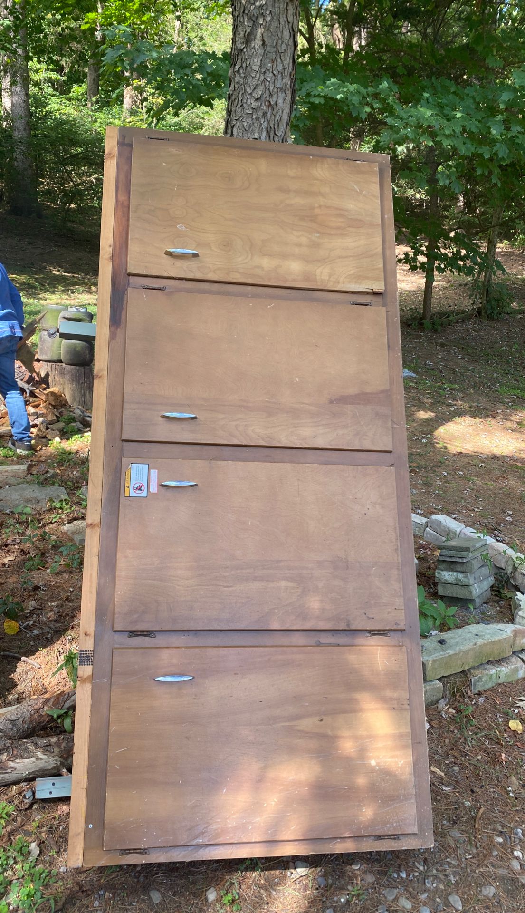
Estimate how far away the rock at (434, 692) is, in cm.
276.4
